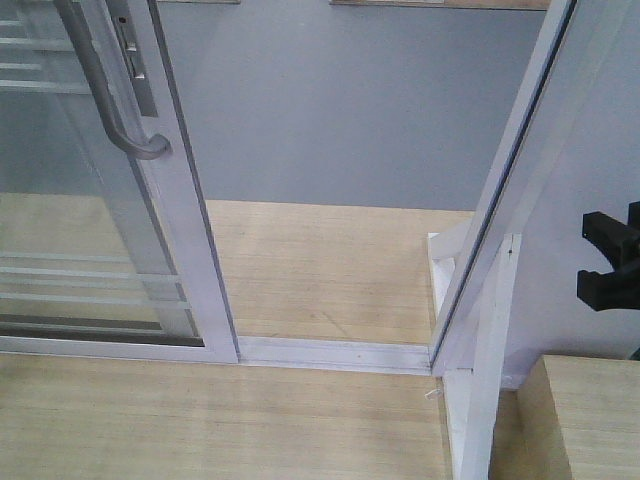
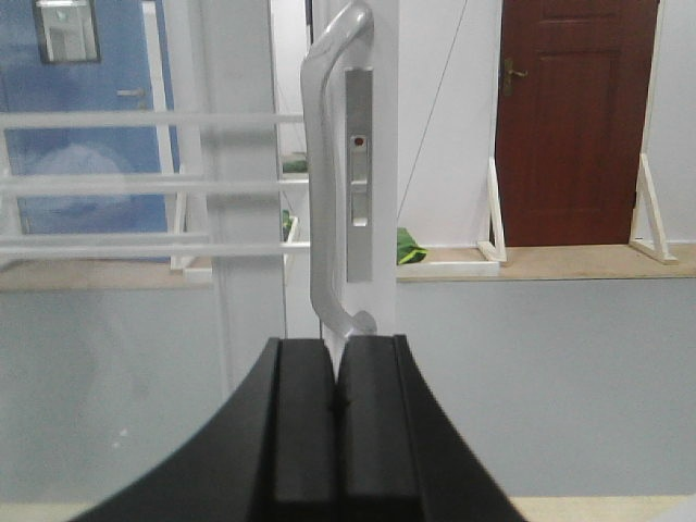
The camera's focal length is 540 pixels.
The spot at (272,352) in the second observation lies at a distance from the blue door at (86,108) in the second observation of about 50.1 cm.
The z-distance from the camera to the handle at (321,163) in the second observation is 47.7 cm.
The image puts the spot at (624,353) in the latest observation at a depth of 202.1 cm.
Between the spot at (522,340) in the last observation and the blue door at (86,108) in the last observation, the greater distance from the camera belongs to the spot at (522,340) in the last observation.
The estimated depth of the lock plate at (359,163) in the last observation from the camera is 51.1 cm.
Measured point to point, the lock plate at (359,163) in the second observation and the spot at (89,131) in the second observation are 26.7 cm apart.
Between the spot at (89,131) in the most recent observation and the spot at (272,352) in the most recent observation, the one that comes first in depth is the spot at (272,352) in the most recent observation.
